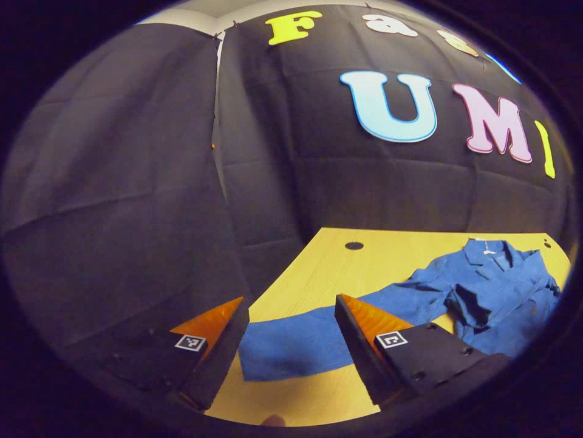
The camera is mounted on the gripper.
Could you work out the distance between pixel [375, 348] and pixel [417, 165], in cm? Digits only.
61.9
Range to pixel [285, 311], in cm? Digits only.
29.4
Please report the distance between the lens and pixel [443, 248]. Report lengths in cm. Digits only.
43.0
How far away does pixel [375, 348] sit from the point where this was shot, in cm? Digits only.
6.6
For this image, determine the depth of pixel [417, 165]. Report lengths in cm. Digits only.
49.9
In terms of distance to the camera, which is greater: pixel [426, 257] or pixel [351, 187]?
pixel [351, 187]
